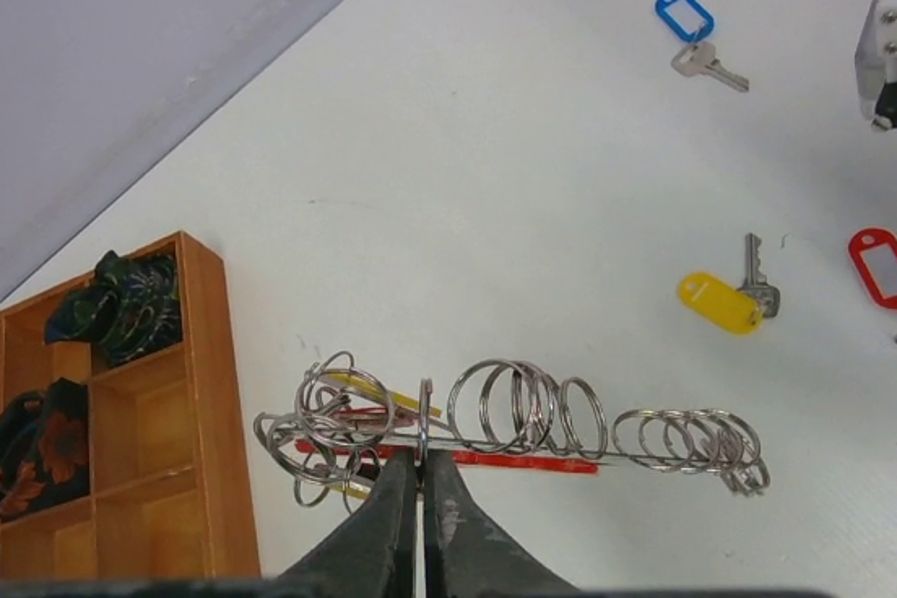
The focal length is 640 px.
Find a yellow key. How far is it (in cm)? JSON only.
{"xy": [707, 294], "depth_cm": 35.9}
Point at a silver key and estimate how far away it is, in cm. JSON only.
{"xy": [697, 59], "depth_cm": 40.2}
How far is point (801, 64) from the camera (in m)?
0.379
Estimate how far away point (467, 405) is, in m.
0.395
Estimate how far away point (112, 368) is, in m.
0.444
